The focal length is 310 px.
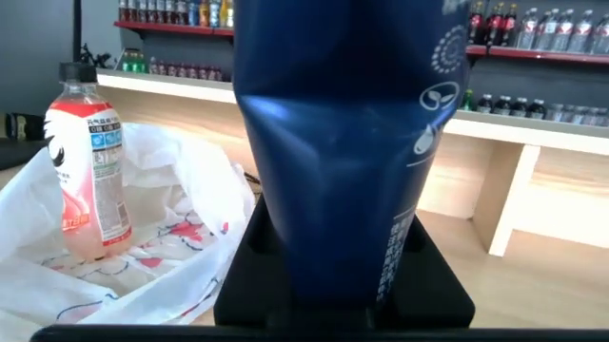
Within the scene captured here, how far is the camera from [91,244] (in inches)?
13.53

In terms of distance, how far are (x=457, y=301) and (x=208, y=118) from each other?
603 millimetres

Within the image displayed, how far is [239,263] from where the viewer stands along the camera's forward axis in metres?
0.08

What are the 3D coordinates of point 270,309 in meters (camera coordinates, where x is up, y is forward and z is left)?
(-0.030, 0.067, 0.007)

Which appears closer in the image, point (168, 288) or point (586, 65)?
point (168, 288)

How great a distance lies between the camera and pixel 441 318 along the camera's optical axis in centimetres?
6.5

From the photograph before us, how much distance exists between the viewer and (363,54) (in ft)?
0.15

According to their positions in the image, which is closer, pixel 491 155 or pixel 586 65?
pixel 491 155

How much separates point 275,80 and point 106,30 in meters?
2.68

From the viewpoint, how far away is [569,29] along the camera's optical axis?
55.94 inches

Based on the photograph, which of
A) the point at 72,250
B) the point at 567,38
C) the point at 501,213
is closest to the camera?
the point at 72,250

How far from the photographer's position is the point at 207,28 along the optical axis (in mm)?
1851

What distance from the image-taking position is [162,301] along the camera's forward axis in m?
0.27

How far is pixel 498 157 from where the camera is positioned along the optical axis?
0.46m

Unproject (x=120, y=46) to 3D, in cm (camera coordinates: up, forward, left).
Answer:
(85.9, 214.6, 127.6)

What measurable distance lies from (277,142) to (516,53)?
72.71 inches

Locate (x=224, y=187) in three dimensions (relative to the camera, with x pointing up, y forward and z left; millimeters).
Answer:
(-25, 436, 112)

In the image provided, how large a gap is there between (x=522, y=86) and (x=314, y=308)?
192.1 centimetres

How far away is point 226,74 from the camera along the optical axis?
1.97 meters

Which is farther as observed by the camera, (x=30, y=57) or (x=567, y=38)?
(x=567, y=38)

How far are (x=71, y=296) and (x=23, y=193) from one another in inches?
5.31

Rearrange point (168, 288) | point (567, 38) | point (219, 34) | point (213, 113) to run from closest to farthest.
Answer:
point (168, 288) → point (213, 113) → point (567, 38) → point (219, 34)

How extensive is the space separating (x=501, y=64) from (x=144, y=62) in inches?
84.60
